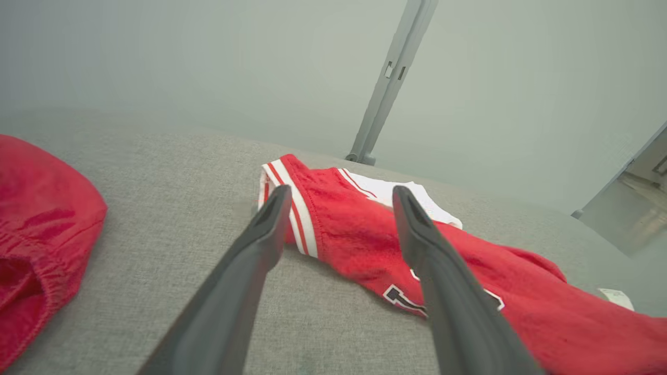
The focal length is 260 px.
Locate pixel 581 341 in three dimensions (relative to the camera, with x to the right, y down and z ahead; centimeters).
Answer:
(19.9, 13.1, 19.1)

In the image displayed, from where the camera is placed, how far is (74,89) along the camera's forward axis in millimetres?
576

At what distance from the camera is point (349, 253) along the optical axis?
0.683 ft

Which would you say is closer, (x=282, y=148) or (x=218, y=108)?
(x=282, y=148)

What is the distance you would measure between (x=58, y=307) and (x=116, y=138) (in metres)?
0.219

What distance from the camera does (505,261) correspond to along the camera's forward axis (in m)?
0.217

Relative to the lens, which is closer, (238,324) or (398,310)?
(238,324)

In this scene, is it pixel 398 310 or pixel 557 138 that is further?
pixel 557 138

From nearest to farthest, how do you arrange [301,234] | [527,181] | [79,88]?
[301,234]
[79,88]
[527,181]

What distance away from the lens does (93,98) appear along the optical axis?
593mm

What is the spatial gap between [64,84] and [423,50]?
2.837 feet

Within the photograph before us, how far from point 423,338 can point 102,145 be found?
37.2 cm

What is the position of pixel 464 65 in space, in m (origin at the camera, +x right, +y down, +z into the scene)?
(0.340, -0.295, 0.655)

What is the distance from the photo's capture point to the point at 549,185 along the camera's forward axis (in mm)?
926

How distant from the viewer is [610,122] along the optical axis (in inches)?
31.24

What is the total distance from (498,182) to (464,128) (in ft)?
0.934

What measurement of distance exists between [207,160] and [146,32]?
0.455m

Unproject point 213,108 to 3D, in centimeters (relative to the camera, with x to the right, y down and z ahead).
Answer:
(-30.2, -18.0, 64.0)

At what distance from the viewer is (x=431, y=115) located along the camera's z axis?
0.726 meters

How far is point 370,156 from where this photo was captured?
0.780 m

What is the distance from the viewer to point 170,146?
0.306m

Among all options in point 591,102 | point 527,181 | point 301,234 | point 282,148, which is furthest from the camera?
point 527,181

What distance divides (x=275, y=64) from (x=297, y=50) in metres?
0.062
